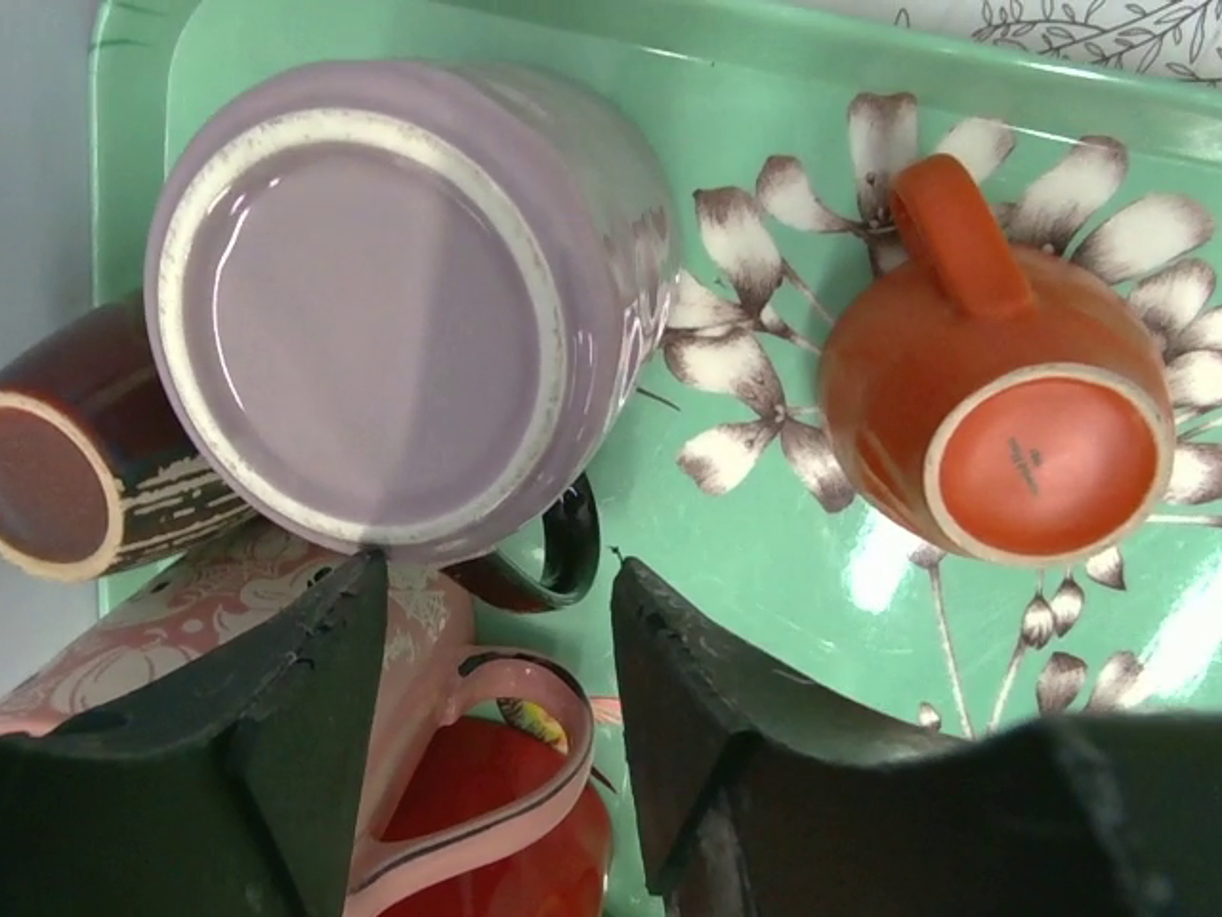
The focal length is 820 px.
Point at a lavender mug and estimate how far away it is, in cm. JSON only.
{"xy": [411, 262], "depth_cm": 12.2}
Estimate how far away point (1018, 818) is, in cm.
3.6
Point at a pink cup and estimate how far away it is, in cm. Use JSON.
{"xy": [249, 572], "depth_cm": 19.6}
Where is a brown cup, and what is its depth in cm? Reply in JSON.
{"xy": [90, 491], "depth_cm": 15.7}
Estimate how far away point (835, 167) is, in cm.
17.9
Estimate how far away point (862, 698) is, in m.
0.23
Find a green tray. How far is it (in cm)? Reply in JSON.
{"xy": [967, 644], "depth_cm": 21.3}
